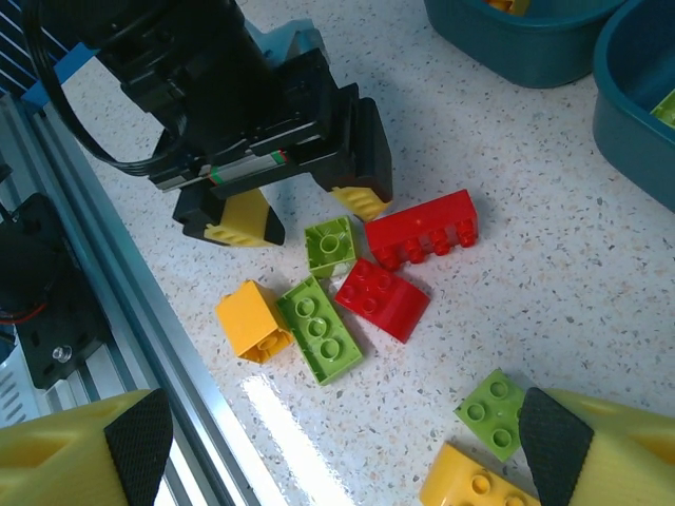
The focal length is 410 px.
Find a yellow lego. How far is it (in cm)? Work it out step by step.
Location: (249, 316)
Opposite edges: (238, 290), (271, 357)
Size in the image = sqrt((271 - 238)^2 + (357 - 290)^2) = 75 px
Real size: about 5.0 cm
Distance from the camera = focal length * real size / size in the image = 410 * 5.0 / 75 = 27.3 cm
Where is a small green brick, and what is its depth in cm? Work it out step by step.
Location: (490, 411)
Opposite edges: (478, 436), (524, 391)
Size in the image = sqrt((524 - 478)^2 + (436 - 391)^2) = 64 px
Real size: about 3.2 cm
Distance from the camera = focal length * real size / size in the image = 410 * 3.2 / 64 = 20.5 cm
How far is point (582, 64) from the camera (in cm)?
24.9
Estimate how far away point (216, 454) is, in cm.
26.3
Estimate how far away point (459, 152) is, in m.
0.283
